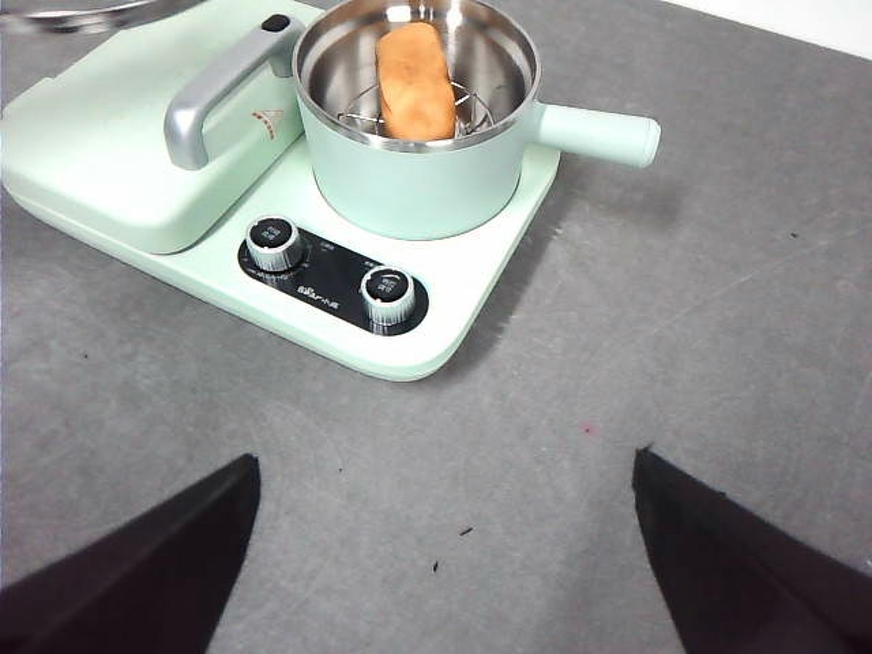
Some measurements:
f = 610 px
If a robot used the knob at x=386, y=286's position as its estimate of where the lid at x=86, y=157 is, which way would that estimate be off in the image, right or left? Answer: right
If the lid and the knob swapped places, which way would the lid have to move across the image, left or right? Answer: right
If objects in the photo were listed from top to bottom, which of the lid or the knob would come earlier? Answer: the lid
